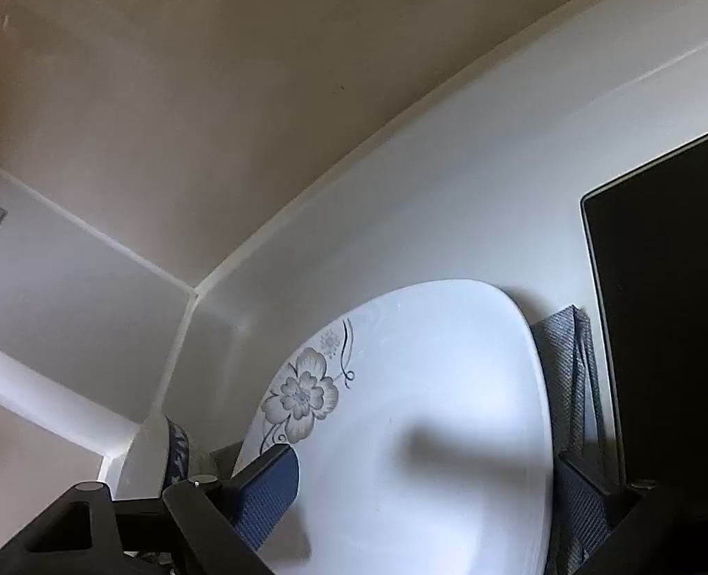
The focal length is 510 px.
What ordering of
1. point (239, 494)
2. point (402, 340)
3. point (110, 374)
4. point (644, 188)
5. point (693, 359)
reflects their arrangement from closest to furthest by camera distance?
point (239, 494) → point (693, 359) → point (644, 188) → point (402, 340) → point (110, 374)

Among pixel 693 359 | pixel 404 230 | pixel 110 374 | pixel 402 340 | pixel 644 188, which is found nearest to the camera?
pixel 693 359

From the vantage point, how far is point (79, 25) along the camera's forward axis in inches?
10.93

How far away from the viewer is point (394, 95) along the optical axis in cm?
29.8

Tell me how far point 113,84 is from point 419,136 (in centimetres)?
21.6

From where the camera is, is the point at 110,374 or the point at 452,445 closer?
the point at 452,445

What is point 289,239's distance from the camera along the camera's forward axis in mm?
391

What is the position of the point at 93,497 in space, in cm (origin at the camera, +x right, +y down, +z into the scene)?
(-4.9, 3.7, 8.0)

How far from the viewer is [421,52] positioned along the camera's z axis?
272 mm

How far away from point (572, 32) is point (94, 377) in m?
0.42

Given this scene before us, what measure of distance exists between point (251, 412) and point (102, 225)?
22.3 centimetres

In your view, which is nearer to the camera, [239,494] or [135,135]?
[239,494]

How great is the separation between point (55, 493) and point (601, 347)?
0.52m

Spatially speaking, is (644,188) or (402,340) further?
(402,340)

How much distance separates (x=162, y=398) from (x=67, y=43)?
0.30 m

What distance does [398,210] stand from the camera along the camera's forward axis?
344 millimetres

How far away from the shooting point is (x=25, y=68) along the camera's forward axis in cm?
30.5

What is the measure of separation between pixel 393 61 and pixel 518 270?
144 mm

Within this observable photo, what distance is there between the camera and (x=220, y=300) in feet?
1.53

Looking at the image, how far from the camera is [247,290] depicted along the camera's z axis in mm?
446

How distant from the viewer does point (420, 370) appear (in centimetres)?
23.4

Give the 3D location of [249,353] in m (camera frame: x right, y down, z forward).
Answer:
(-0.091, 0.056, 0.438)

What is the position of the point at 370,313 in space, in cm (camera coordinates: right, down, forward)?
(0.8, 1.3, 26.5)
